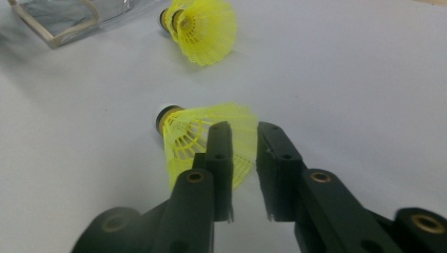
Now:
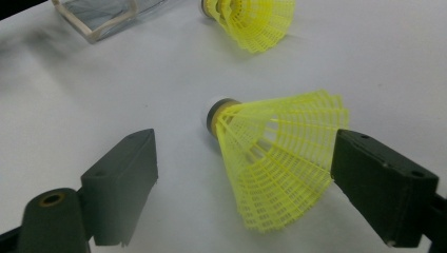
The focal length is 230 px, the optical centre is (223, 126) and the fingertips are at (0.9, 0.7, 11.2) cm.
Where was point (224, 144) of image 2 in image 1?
[165, 142]
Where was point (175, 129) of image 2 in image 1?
[131, 130]
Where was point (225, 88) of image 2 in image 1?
[175, 95]
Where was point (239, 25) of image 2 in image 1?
[192, 41]
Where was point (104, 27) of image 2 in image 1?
[66, 34]
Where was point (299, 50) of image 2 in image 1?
[241, 64]
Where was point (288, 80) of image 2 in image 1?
[228, 90]
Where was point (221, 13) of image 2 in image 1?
[176, 29]
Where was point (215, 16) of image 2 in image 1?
[171, 31]
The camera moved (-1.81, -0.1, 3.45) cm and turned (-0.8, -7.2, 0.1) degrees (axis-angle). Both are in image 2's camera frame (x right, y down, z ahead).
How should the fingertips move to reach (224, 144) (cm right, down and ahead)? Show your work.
Same point in image 1: (165, 142)
Lens distortion: small
Corrected for the turn = (165, 142) rotated by (0.8, 7.2, -0.1) degrees = (195, 139)
Shift in x = 195 - 224 = -29 px
Pixels from centre = 195 - 223 = -28 px
Depth = (focal length * move right - pixels from centre * move ahead) / shift = (230 * (-1.81) - (-28) * 3.45) / (-29) = (-416.3 - (-96.6)) / (-29) = -319.7 / (-29) = 11.0 cm
Right of the camera = (x - centre x) * depth / focal length = (224 - 223) * 11.0 / 230 = 0.0 cm
Down from the camera = (y - centre y) * depth / focal length = (144 - 126) * 11.0 / 230 = 0.9 cm
From the fingertips = (right, down, depth) - fingertips = (0.0, 0.9, 11.0) - (0.9, 0.7, 11.2) = (-0.9, 0.2, -0.2) cm
Between the fingers? yes
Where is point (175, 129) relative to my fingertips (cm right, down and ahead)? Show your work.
Same point in image 1: (131, 130)
Lens distortion: small
Corrected for the turn = (131, 130) rotated by (0.8, 7.2, -0.1) degrees = (163, 127)
Shift in x = 163 - 175 = -12 px
Pixels from centre = 163 - 223 = -60 px
Depth = (focal length * move right - pixels from centre * move ahead) / shift = (230 * (-1.81) - (-60) * 3.45) / (-12) = (-416.3 - (-207)) / (-12) = -209.3 / (-12) = 17.4 cm
Right of the camera = (x - centre x) * depth / focal length = (175 - 223) * 17.4 / 230 = -3.6 cm
Down from the camera = (y - centre y) * depth / focal length = (129 - 126) * 17.4 / 230 = 0.2 cm
From the fingertips = (right, down, depth) - fingertips = (-3.6, 0.2, 17.4) - (0.9, 0.7, 11.2) = (-4.5, -0.5, 6.2) cm
Between the fingers? no
